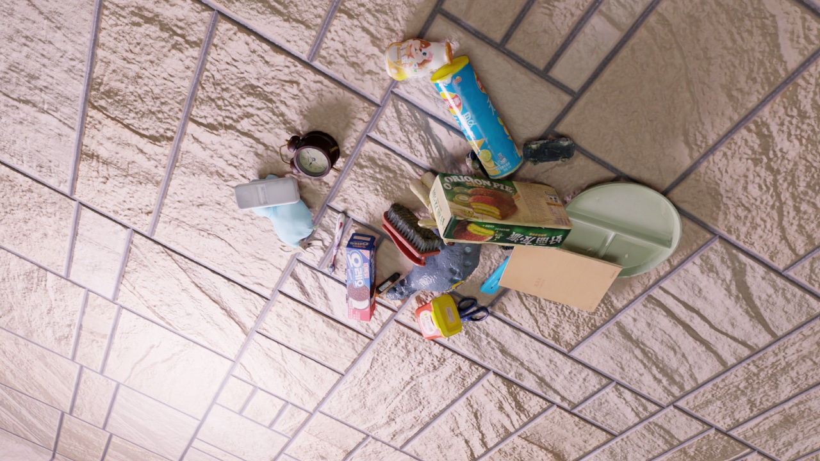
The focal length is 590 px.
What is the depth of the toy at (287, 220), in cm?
125.6
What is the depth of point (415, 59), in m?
0.944
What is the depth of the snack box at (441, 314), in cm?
133.2
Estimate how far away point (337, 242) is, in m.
1.299
